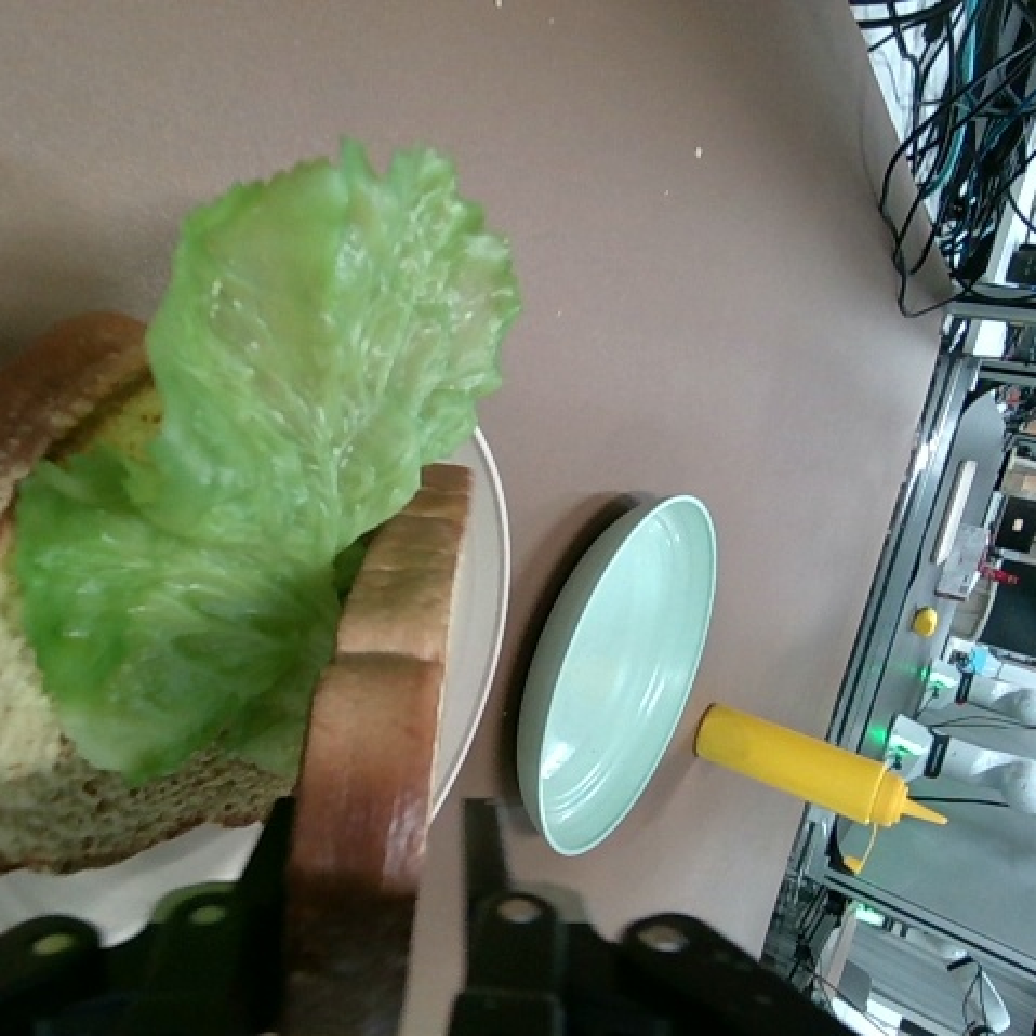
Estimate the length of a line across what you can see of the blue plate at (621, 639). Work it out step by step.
Real size ≈ 19.2 cm
Edges: (552, 845), (672, 498)
Apparent size = sqrt((672 - 552)^2 + (845 - 498)^2) = 367 px
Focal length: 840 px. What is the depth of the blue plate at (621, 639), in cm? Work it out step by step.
Depth = focal length * real size / apparent size = 840 * 19.2 / 367 = 43.9 cm
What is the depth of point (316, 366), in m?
0.127
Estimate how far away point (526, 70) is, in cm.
28.4
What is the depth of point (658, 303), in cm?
41.6
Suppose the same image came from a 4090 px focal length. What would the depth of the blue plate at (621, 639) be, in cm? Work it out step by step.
Depth = focal length * real size / apparent size = 4090 * 19.2 / 367 = 214.0 cm
